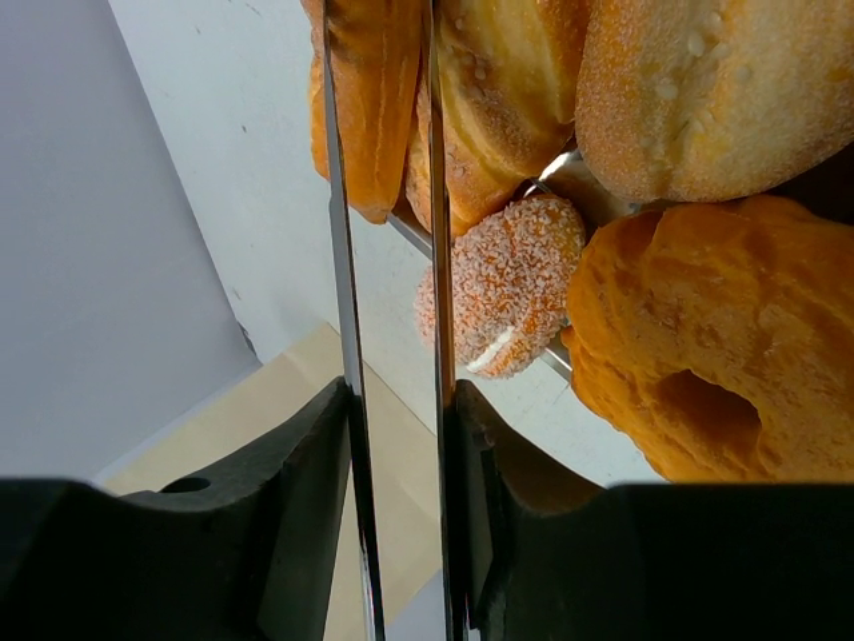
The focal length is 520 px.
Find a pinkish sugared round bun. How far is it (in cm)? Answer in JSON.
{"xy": [514, 261], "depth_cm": 20.1}
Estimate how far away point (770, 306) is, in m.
0.12
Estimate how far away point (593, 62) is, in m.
0.11
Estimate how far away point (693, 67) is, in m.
0.10
